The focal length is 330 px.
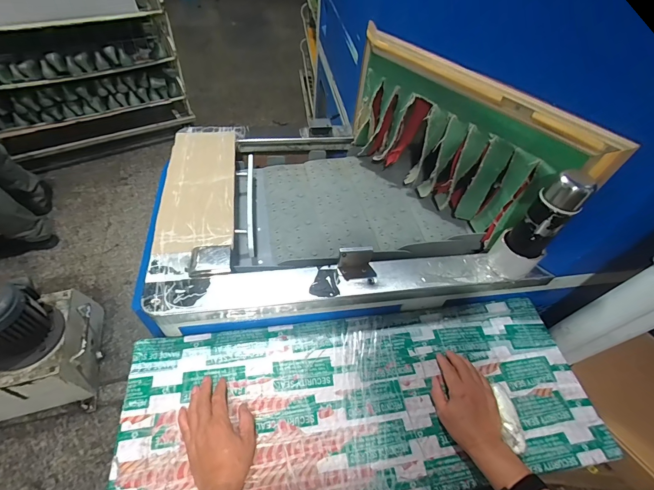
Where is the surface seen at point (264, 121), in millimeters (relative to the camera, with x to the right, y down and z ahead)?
(-425, -836, 2276)

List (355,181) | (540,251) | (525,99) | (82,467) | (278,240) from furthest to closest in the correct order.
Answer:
(82,467)
(355,181)
(278,240)
(540,251)
(525,99)

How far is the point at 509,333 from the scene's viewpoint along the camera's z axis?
69.3 cm

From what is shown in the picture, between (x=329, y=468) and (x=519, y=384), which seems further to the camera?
(x=519, y=384)

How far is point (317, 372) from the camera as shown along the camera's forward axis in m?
0.61

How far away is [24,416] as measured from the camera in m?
1.12

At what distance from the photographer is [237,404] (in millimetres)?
564

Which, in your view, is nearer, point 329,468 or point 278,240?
point 329,468

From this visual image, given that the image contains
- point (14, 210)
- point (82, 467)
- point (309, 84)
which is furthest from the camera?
point (309, 84)

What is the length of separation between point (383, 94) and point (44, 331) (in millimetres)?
1205

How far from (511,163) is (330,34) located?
0.91 meters

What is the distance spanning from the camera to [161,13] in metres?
1.70

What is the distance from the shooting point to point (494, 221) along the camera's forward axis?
72.3 cm

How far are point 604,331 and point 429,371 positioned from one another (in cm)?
38.6

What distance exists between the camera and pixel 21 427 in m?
1.10

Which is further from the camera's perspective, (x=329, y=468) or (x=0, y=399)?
(x=0, y=399)

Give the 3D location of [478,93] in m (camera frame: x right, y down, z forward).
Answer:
(0.297, -0.297, 0.657)

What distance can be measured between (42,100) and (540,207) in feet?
7.13

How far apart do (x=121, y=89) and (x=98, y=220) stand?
2.423ft

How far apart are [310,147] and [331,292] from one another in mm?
548

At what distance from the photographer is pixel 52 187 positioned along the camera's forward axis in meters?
1.80

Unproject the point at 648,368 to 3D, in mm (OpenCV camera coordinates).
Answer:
(959, 369, 977)

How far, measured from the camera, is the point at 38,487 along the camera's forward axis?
39.54 inches
